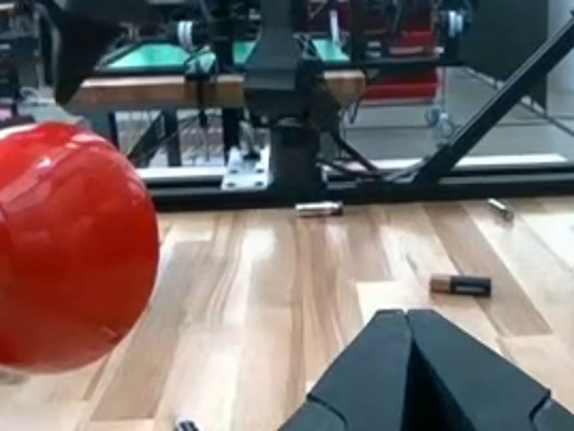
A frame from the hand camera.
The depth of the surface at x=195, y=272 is 0.615 m.
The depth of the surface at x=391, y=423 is 0.067 m.
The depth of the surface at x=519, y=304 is 0.521 m.
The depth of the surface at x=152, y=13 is 0.470 m.
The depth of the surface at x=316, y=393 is 0.075 m.
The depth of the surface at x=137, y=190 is 0.336 m.
